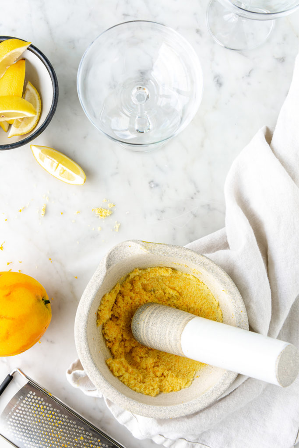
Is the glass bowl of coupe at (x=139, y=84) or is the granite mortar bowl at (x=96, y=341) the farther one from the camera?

Between the glass bowl of coupe at (x=139, y=84) and the granite mortar bowl at (x=96, y=341), the greater distance from the camera belongs to the glass bowl of coupe.

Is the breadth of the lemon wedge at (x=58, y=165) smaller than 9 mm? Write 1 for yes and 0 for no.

0

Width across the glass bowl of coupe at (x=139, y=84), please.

The glass bowl of coupe at (x=139, y=84) is approximately 108 mm in width.

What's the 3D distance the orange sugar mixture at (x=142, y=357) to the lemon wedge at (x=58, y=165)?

Between the orange sugar mixture at (x=142, y=357) and the lemon wedge at (x=58, y=165), the distance is 184 mm.

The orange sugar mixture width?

The real width of the orange sugar mixture is roughly 100 mm.

